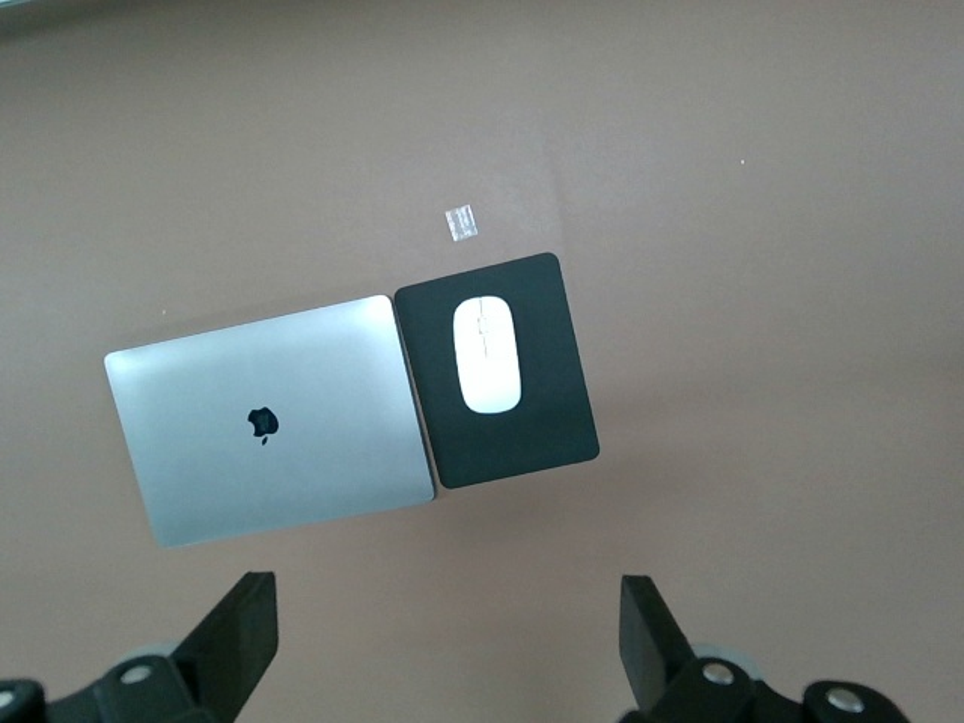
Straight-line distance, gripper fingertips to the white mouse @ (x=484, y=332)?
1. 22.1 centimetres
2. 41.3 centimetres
2
